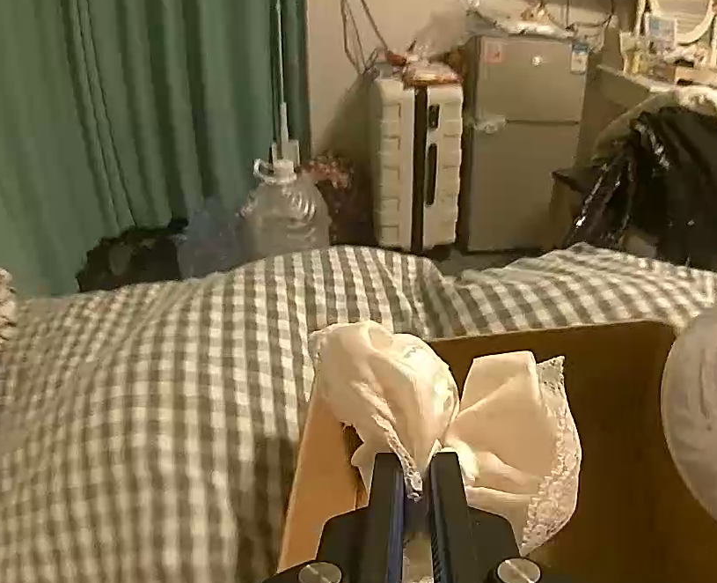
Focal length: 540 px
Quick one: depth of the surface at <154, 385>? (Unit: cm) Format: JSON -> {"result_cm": 36.5}
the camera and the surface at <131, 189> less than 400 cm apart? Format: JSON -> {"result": true}
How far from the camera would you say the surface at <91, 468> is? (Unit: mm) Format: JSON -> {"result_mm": 328}
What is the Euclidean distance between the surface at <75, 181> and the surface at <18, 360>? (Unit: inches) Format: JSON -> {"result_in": 63.3}
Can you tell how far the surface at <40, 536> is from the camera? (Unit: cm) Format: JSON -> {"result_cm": 30.8}
